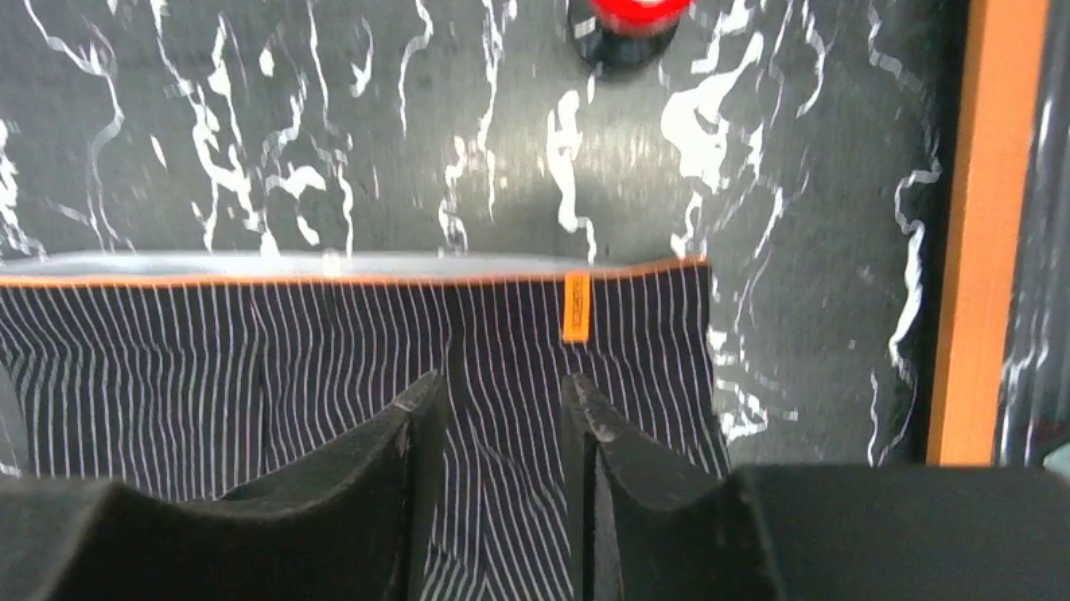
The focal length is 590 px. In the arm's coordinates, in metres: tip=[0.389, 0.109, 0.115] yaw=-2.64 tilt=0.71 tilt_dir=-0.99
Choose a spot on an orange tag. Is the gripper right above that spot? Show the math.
Orange tag: at (575, 309)
Where the gripper would land: (524, 321)
Offset right in the picture: about 0.021 m
Offset up in the picture: about 0.005 m
Picture right, in the arm's axes = (cos(yaw), sin(yaw)) = (cos(-2.64), sin(-2.64)) = (-0.877, -0.481)
Picture up, in the arm's axes = (-sin(yaw), cos(yaw)) = (0.481, -0.877)
Move = offset right * picture right + offset up * picture up = 0.021 * (-0.877, -0.481) + 0.005 * (0.481, -0.877) = (-0.016, -0.014) m
New position = tip + move = (0.389, 0.109) + (-0.016, -0.014) = (0.373, 0.095) m
Distance to move = sqrt((-0.016)^2 + (-0.014)^2) = 0.021 m
Lined up (within 0.02 m)? 0.021 >= 0.02, so no
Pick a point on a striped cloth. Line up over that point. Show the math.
Striped cloth: at (195, 377)
Where the gripper would land: (524, 321)
Offset right in the picture: about -0.148 m
Offset up in the picture: about -0.026 m
Picture right, in the arm's axes = (cos(yaw), sin(yaw)) = (cos(-2.64), sin(-2.64)) = (-0.877, -0.481)
Picture up, in the arm's axes = (-sin(yaw), cos(yaw)) = (0.481, -0.877)
Move = offset right * picture right + offset up * picture up = -0.148 * (-0.877, -0.481) + (-0.026) * (0.481, -0.877) = (0.117, 0.094) m
New position = tip + move = (0.389, 0.109) + (0.117, 0.094) = (0.506, 0.203) m
Distance to move = sqrt(0.117^2 + 0.094^2) = 0.150 m
Lined up before moving (within 0.02 m)? 0.150 >= 0.02, so no
